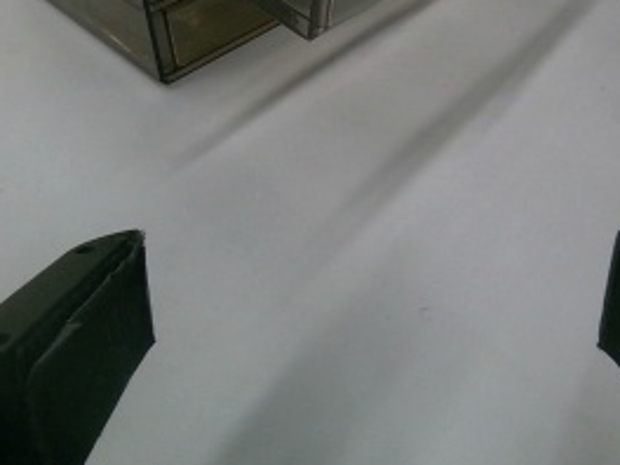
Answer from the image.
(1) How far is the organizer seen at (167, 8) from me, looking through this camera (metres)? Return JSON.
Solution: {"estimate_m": 0.201}
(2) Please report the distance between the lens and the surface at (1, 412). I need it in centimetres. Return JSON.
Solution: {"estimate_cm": 6.0}
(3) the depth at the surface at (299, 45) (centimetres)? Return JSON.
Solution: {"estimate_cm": 24.8}
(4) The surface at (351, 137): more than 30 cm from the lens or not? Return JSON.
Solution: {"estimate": false}
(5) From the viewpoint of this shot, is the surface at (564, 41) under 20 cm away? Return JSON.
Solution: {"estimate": false}
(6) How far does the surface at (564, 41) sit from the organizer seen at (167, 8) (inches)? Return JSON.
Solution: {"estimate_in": 8.0}
